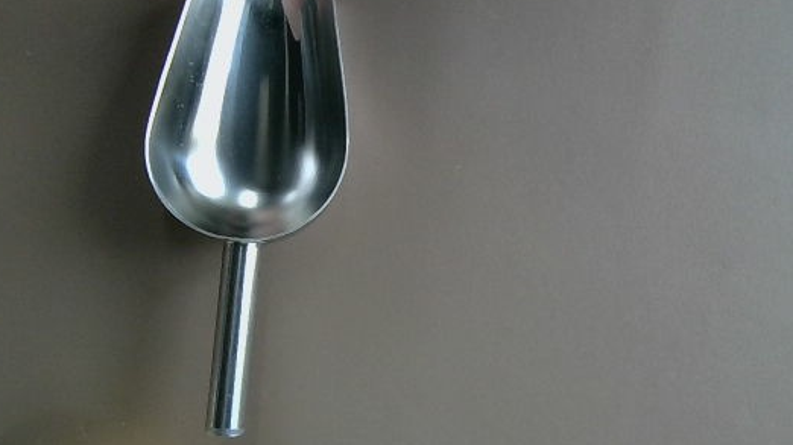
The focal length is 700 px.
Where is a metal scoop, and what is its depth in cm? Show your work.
Pixel: (246, 128)
Edges: (149, 175), (312, 219)
Apparent size = √((312 - 149)² + (219 - 175)²) = 169 px
Physical size ≈ 8.0 cm
Distance = focal length · physical size / apparent size = 700 · 8.0 / 169 = 33.1 cm
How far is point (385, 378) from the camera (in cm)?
40.1
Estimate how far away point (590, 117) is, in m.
0.40
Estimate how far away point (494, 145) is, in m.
0.39
